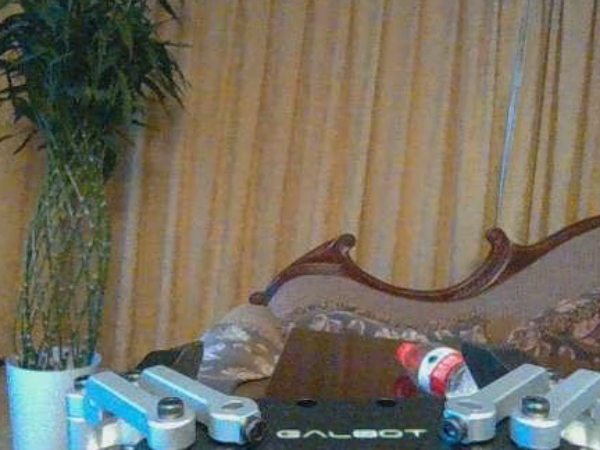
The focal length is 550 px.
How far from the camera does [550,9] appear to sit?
247.2cm

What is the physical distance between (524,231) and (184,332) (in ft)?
5.468

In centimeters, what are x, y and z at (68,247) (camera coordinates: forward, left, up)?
(204.1, 86.2, -8.6)

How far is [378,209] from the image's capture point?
2.549 m

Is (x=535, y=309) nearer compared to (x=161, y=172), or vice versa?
(x=535, y=309)

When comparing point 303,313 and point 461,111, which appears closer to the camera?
point 303,313

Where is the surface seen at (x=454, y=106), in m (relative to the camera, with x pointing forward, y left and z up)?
(2.497, -0.711, 0.546)

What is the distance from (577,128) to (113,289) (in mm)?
2297

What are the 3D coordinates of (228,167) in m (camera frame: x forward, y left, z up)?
(2.586, 0.337, 0.272)

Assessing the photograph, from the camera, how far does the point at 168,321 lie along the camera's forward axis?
103.40 inches

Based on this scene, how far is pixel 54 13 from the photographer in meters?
1.785

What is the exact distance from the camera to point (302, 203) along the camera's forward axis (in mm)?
2571

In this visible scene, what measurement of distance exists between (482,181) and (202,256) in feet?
4.447

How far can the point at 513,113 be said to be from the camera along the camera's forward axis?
2.480m

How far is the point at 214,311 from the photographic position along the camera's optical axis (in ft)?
8.565

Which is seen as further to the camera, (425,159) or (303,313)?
(425,159)

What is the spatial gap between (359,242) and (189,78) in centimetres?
110.6

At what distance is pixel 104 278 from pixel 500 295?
148.4cm

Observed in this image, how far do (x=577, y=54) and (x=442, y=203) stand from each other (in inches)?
36.12

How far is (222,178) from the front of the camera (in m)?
2.592

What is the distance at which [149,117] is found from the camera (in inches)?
100.83
